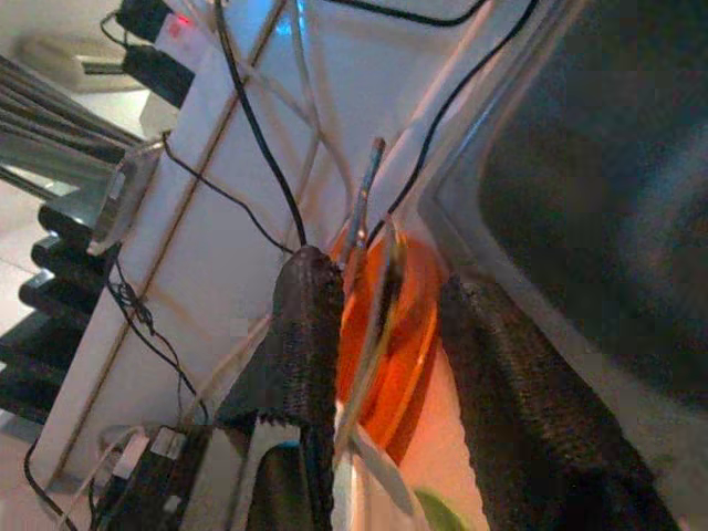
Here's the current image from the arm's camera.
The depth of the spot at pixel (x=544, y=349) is 0.071m.
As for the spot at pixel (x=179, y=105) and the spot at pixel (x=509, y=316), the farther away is the spot at pixel (x=179, y=105).
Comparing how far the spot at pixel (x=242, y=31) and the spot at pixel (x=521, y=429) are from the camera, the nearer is the spot at pixel (x=521, y=429).
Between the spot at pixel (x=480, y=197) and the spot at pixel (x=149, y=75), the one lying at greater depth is the spot at pixel (x=149, y=75).
